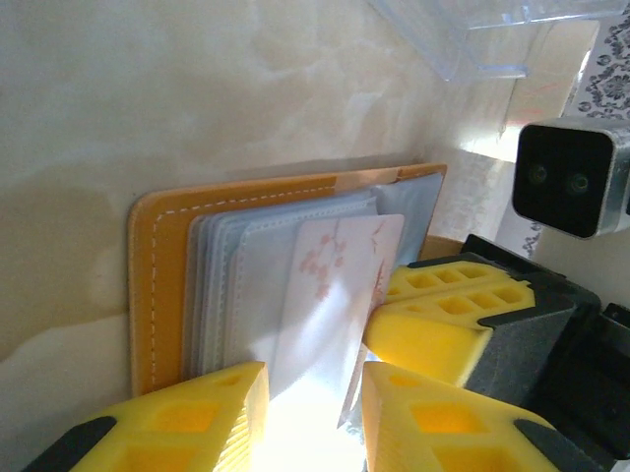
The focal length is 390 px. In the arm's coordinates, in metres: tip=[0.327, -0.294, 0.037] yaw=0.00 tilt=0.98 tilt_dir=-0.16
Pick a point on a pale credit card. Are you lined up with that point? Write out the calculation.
Pale credit card: pixel (340, 285)
Going straight down, the gripper lands at: (276, 359)
Offset right in the picture: about 0.026 m
Offset up in the picture: about 0.007 m
Picture right, in the arm's axes = (cos(yaw), sin(yaw)) = (cos(0.00), sin(0.00)) = (1.000, 0.000)
Picture up, in the arm's axes = (-sin(yaw), cos(yaw)) = (0.000, 1.000)
Move = offset right * picture right + offset up * picture up = 0.026 * (1.000, 0.000) + 0.007 * (0.000, 1.000) = (0.026, 0.007) m
New position = tip + move = (0.327, -0.294) + (0.026, 0.007) = (0.353, -0.287) m
Distance to move = sqrt(0.026^2 + 0.007^2) = 0.027 m
Lined up (within 0.02 m)? 0.027 >= 0.02, so no
